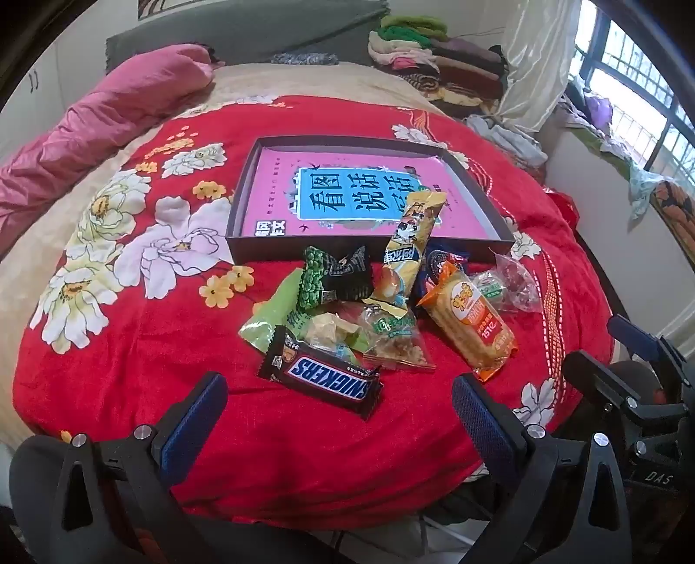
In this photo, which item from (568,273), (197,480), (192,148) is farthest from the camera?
(192,148)

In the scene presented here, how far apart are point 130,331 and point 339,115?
1.820ft

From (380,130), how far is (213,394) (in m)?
0.538

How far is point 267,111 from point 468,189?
0.451 meters

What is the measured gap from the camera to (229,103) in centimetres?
49.4

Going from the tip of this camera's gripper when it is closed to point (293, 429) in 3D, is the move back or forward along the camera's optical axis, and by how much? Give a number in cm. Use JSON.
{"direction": "forward", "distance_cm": 3.5}

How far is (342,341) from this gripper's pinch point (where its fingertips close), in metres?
0.063

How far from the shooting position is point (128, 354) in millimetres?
172

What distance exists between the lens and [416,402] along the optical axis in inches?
7.31

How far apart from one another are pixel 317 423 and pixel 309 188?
0.857 ft

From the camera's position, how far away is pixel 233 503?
0.444 ft

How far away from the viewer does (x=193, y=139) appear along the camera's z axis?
0.373m

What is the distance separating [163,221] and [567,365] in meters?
0.498

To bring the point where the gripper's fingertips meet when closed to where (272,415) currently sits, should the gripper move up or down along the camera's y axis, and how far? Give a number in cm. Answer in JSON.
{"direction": "down", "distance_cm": 4.7}

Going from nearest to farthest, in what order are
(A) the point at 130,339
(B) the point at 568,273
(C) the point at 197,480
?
1. (C) the point at 197,480
2. (A) the point at 130,339
3. (B) the point at 568,273

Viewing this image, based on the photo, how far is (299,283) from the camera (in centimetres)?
21.2

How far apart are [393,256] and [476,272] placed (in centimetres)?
10.4

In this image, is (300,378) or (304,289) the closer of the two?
(300,378)

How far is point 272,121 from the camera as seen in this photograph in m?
0.437

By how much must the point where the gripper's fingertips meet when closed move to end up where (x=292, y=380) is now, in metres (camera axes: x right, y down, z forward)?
(-0.033, 0.022, 0.045)

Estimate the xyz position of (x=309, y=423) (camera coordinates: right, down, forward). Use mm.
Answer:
(-22, 87, 169)

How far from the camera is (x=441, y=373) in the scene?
200mm

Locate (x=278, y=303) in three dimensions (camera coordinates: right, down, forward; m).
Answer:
(-0.049, 0.004, 0.203)

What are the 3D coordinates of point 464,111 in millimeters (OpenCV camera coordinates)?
(794, -1212, 1301)

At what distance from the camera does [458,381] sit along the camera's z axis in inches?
4.09

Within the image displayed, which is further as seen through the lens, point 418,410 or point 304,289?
point 304,289

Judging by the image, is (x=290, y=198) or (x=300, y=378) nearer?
(x=300, y=378)
